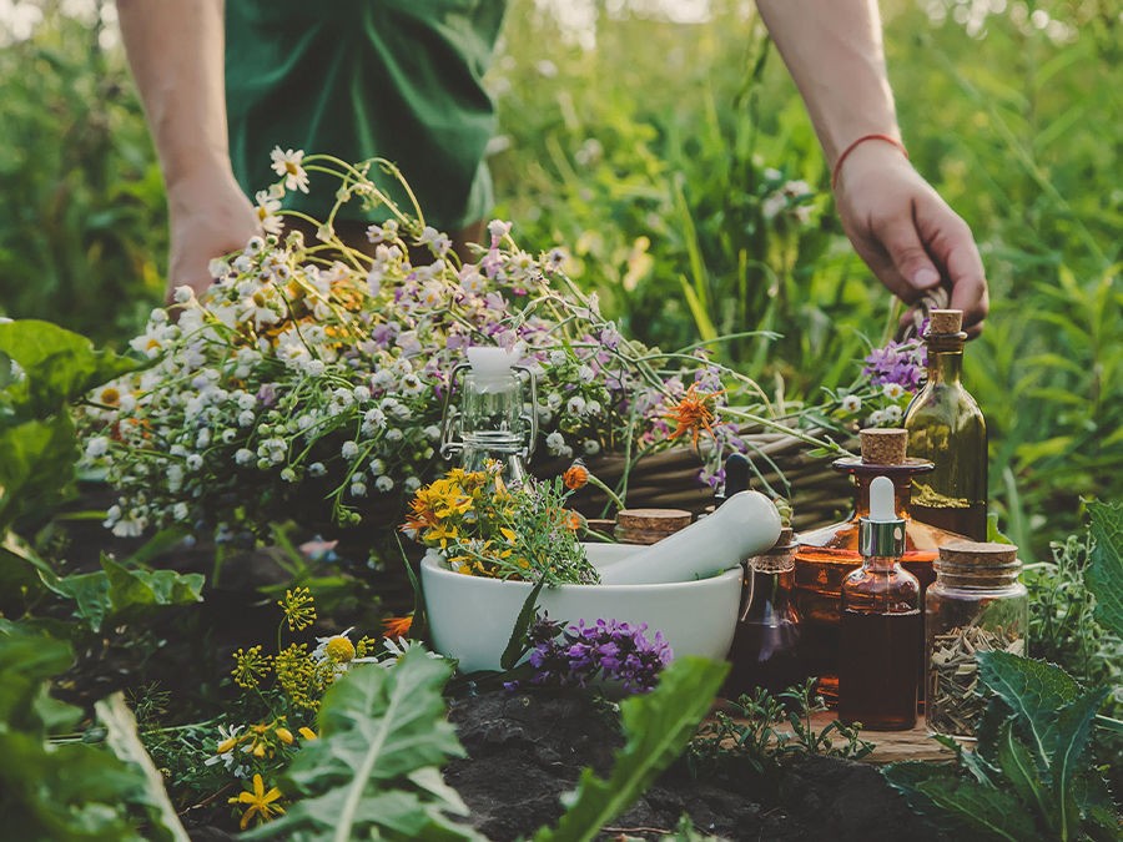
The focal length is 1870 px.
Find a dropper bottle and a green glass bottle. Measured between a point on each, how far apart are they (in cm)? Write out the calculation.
Dropper bottle: pixel (881, 624), depth ≈ 80.5 cm
Green glass bottle: pixel (947, 437), depth ≈ 87.8 cm
Gap across the image ≈ 9.1 cm
Depth gap = 87.8 - 80.5 = 7.3 cm
Distance = sqrt(gap across the image^2 + depth gap^2) = sqrt(9.1^2 + 7.3^2) = 11.7 cm
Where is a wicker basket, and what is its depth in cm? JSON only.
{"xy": [695, 494], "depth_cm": 93.3}
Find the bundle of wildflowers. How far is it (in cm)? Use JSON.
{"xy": [366, 372], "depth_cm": 94.7}
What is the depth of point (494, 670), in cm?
81.0
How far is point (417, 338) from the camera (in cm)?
91.9
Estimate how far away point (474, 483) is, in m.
0.832
